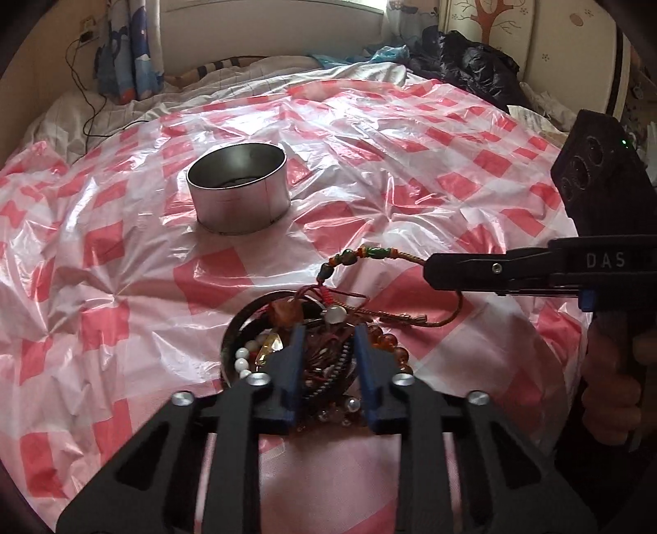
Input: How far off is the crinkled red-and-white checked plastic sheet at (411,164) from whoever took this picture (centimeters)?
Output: 31.3 cm
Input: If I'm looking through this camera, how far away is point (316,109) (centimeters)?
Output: 47.0 cm
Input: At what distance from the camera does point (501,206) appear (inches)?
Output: 10.2 in
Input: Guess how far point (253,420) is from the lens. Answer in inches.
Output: 2.4 in
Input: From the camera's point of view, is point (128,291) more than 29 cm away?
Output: Nope
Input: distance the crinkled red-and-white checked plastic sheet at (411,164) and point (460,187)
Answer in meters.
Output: 0.076 m
